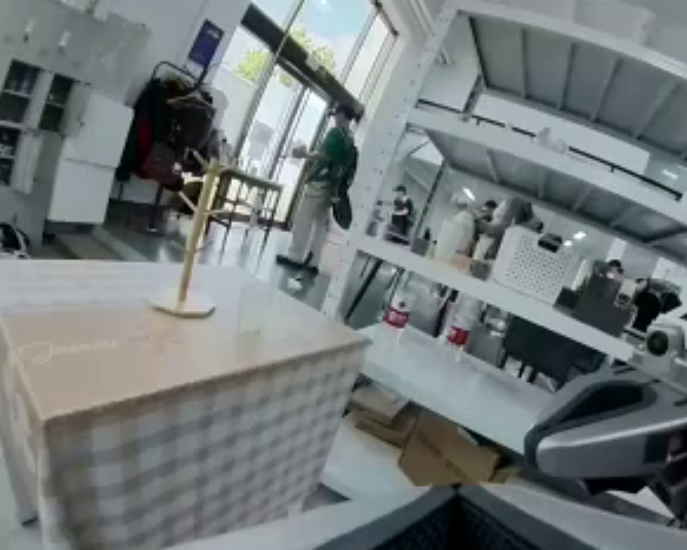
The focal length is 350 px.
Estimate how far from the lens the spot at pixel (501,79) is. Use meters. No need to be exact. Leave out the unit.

1.36

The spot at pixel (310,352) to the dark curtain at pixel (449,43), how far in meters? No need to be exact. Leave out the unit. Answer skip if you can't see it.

skip

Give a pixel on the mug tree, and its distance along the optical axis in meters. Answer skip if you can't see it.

(190,244), 0.85 metres

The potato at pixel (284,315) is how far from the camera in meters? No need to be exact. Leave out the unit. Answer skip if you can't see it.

skip

